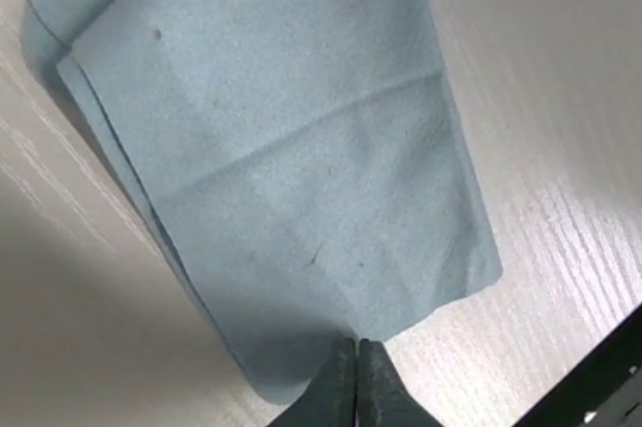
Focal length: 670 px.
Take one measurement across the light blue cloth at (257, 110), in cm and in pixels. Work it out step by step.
Physical size ≈ 7.1 cm
Edge pixels: (104, 151), (441, 62)
Size in pixels = √((441 − 104)² + (151 − 62)²) = 349 px
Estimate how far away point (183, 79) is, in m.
0.12
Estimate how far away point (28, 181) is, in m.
0.11
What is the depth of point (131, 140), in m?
0.12
